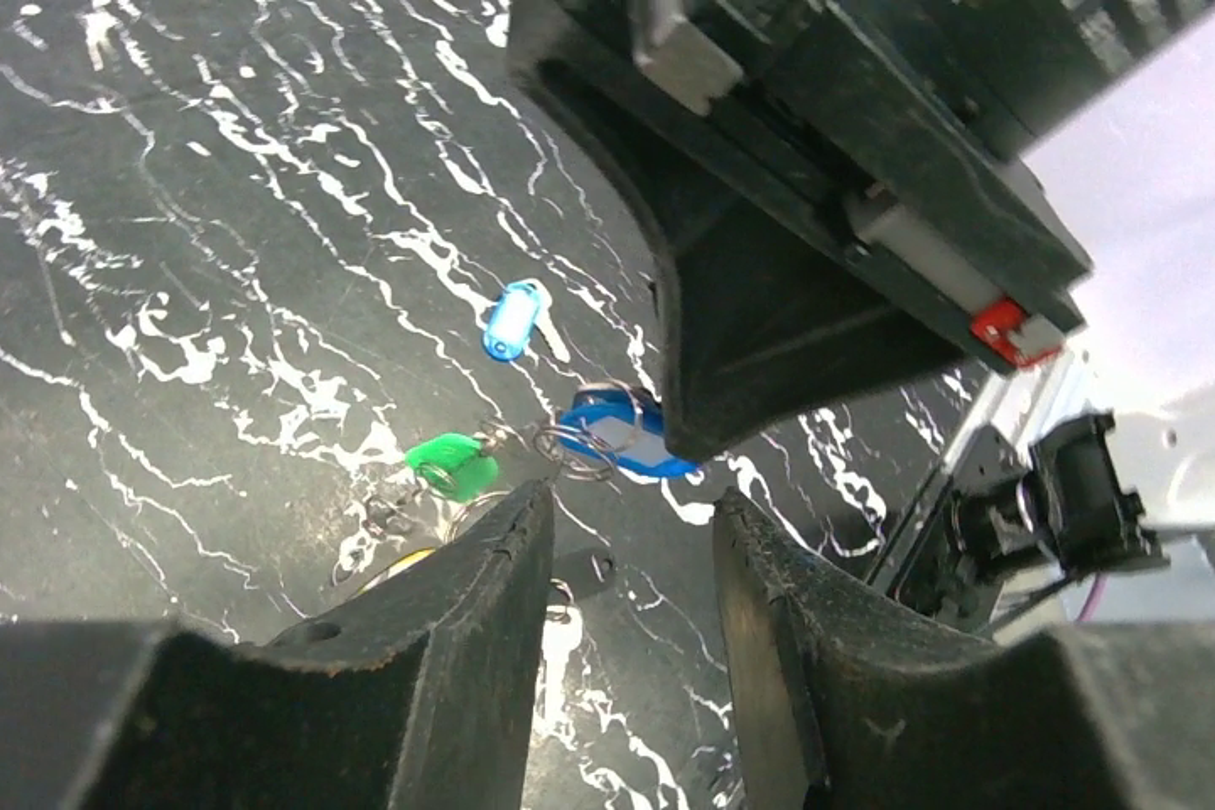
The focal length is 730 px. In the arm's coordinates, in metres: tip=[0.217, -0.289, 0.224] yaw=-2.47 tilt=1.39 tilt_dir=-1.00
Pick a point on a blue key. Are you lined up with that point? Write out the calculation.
Blue key: at (623, 434)
Going straight down, the gripper lands at: (407, 653)
Error right in the picture ≈ 0.009 m
Error up in the picture ≈ 0.025 m
Picture right, in the arm's axes = (cos(yaw), sin(yaw)) = (cos(-2.47), sin(-2.47)) = (-0.783, -0.622)
Picture up, in the arm's axes = (-sin(yaw), cos(yaw)) = (0.622, -0.783)
Move = error right × picture right + error up × picture up = 0.009 × (-0.783, -0.622) + 0.025 × (0.622, -0.783) = (0.009, -0.025) m
New position = tip + move = (0.217, -0.289) + (0.009, -0.025) = (0.226, -0.314) m
Distance to move = √(0.009² + (-0.025)²) = 0.027 m
Lined up (within 0.02 m)? 0.027 ≥ 0.02, so no
